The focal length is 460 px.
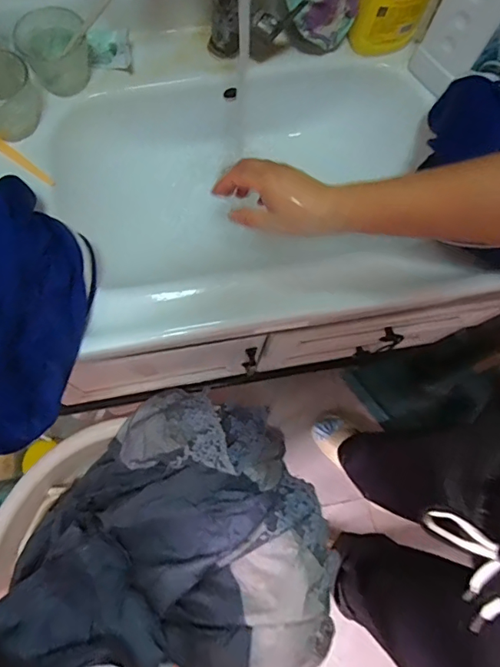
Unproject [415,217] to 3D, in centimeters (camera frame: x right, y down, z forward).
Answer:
(13.7, -10.0, 38.6)

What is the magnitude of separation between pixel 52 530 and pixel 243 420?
278 mm

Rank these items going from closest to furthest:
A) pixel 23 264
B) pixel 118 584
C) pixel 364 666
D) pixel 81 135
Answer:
pixel 23 264
pixel 81 135
pixel 118 584
pixel 364 666

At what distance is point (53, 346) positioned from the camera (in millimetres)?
409

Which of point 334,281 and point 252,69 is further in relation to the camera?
point 252,69

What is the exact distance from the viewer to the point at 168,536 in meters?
0.628

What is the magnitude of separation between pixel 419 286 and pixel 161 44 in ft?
1.466

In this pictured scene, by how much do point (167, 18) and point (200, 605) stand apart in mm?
732

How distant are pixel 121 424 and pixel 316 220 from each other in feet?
1.278

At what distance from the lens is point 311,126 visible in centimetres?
63.0

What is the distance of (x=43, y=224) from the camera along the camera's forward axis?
0.431m

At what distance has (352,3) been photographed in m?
0.502

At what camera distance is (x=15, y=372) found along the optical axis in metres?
0.383

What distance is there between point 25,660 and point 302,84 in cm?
72.3

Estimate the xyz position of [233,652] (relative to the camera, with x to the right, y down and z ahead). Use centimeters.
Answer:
(-2.5, 34.2, 62.5)

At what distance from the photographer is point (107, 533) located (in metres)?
0.643

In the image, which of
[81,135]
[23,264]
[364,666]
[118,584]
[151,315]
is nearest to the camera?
[23,264]

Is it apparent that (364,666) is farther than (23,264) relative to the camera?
Yes

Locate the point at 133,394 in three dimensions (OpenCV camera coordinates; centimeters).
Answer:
(-20.8, 9.5, 84.9)

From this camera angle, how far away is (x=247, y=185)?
0.436 m

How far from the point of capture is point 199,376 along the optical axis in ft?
2.784

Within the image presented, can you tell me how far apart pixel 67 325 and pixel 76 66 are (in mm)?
342

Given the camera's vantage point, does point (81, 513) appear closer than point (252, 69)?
No
